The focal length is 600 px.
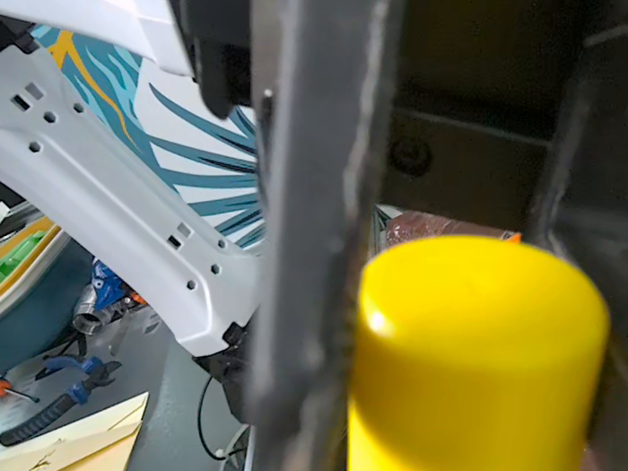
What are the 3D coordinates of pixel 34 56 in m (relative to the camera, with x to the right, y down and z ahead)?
(-0.148, -0.091, 0.383)

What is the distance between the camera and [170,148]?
0.755 metres

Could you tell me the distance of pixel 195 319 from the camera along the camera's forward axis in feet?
1.338

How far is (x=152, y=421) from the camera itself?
0.666 m

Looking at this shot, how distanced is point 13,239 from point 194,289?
66.2cm

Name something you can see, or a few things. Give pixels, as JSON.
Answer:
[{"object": "yellow cap", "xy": [478, 347]}]

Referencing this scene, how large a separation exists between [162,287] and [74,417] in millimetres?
412

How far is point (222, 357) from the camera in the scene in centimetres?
42.0

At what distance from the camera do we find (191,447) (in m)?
0.603

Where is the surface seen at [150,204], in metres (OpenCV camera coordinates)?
(-0.093, -0.016, 0.397)

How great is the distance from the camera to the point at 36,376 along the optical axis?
0.849 m

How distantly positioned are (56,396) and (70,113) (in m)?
0.498

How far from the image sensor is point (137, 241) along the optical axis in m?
0.393

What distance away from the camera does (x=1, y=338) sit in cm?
81.6

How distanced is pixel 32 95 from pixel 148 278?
0.112 metres
